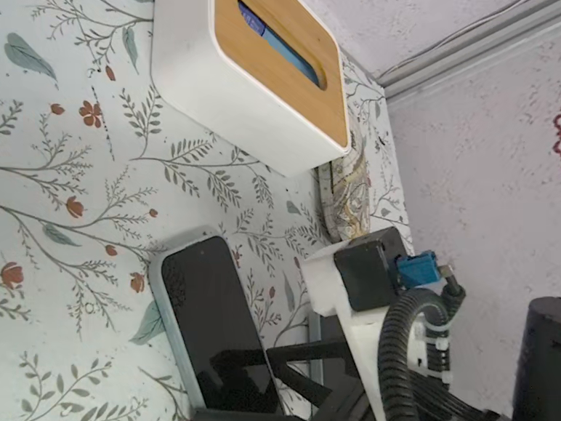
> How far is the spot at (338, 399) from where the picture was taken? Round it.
27cm
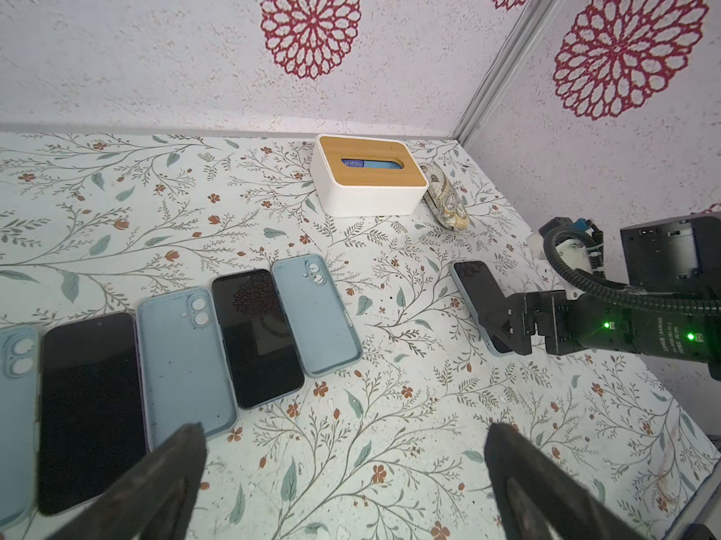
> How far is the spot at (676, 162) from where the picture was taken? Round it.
51cm
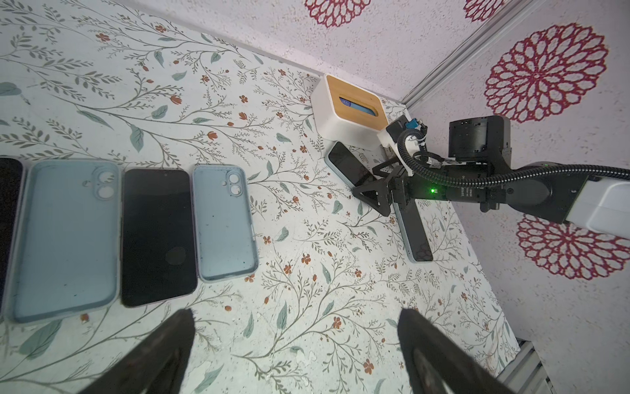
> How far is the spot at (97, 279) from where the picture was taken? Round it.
22cm
